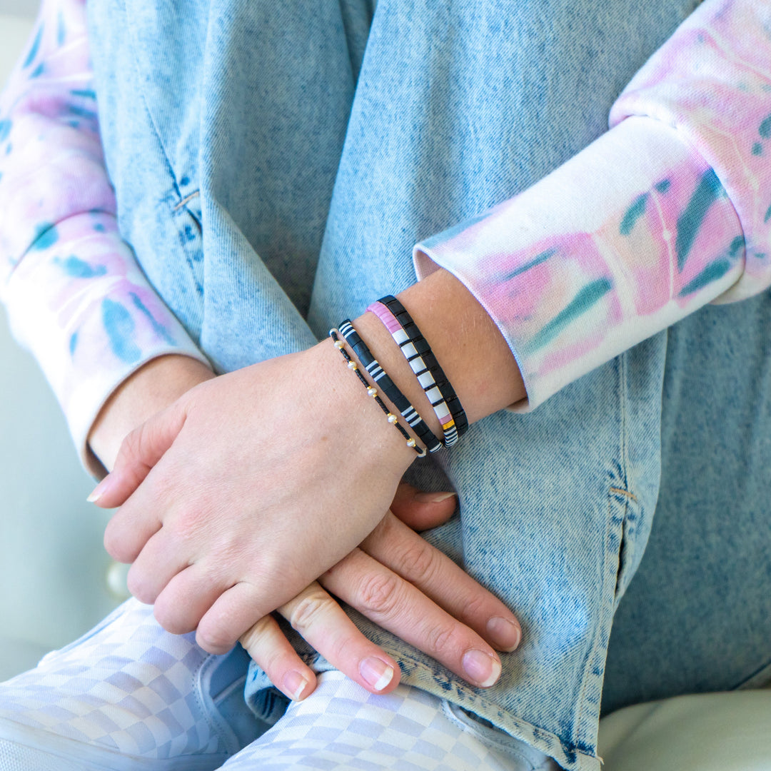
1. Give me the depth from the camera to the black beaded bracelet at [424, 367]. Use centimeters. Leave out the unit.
36.7
